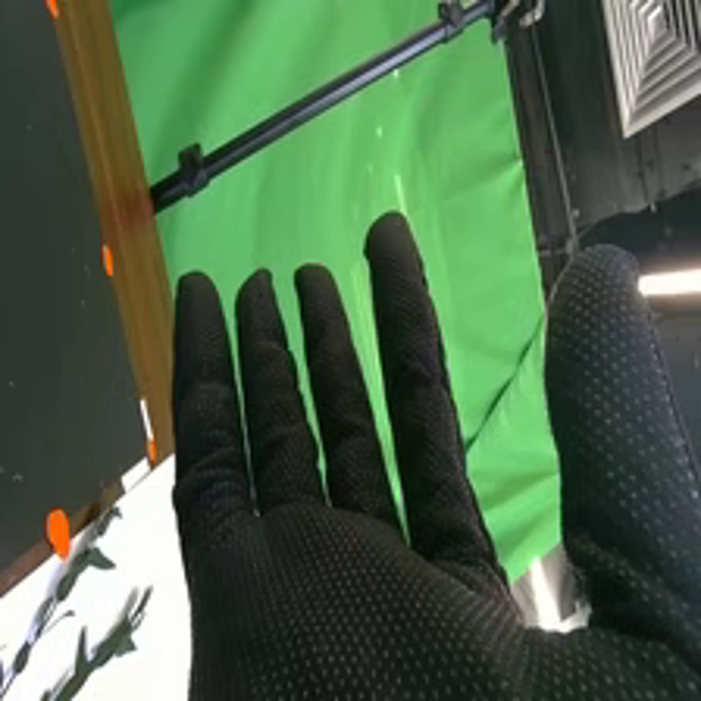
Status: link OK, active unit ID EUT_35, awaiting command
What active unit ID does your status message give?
EUT_35
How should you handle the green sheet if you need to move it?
Grip it gently by an edge and move it slowly so it doesn't tear or crease.
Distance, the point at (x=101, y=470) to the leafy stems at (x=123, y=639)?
About 73 mm.
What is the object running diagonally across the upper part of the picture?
It is a black pole with clamps on it.
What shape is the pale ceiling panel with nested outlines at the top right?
Square
